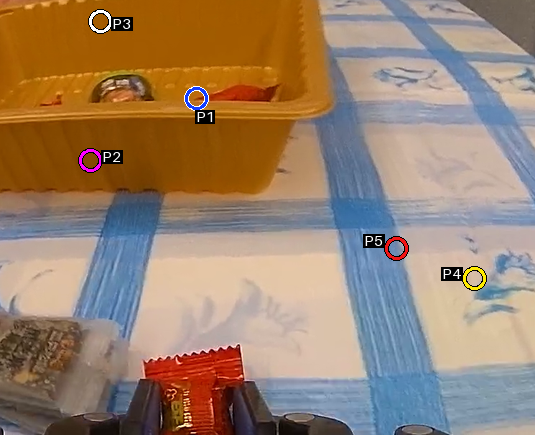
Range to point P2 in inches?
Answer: 10.2in
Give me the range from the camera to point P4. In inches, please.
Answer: 8.8in
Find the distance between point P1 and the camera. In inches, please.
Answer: 14.4in
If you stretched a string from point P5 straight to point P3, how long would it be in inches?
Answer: 11.3in
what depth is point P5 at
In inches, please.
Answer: 9.5in
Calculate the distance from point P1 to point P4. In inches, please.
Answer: 8.9in
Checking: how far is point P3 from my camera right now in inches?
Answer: 15.1in
